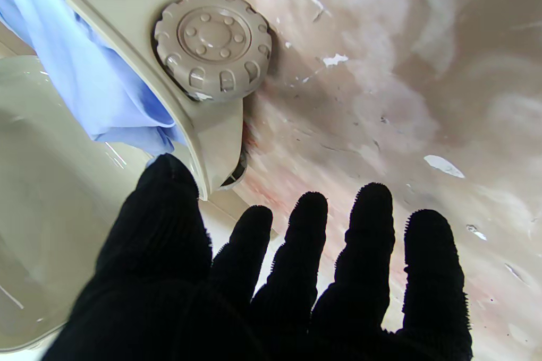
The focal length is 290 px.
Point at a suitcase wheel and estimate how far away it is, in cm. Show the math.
Pixel: (214, 36)
Edge pixels: (155, 51), (273, 42)
Size in pixels = sqrt((273 - 155)**2 + (51 - 42)**2) = 118 px
Actual size ~ 5.7 cm
Depth = focal length * actual size / size in pixels = 290 * 5.7 / 118 = 14.0 cm
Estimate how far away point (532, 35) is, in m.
0.080
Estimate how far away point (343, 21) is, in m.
0.120
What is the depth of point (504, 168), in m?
0.113
